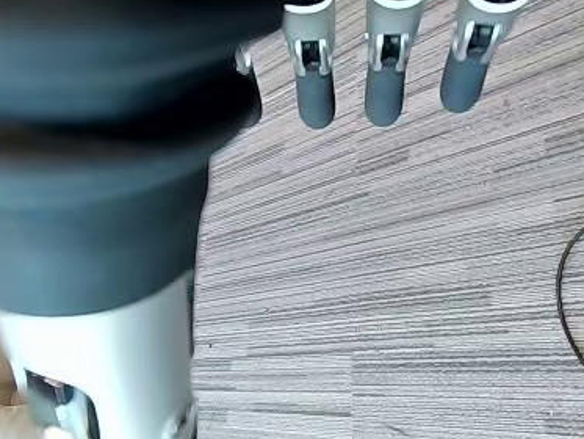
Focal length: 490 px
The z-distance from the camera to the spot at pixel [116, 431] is 0.08 m.
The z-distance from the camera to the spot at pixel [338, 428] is 0.84 m.
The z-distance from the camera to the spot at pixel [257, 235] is 1.11 m.
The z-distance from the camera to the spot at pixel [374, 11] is 0.13 m.
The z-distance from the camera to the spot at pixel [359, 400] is 0.83 m.
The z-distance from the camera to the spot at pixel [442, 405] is 0.74 m.
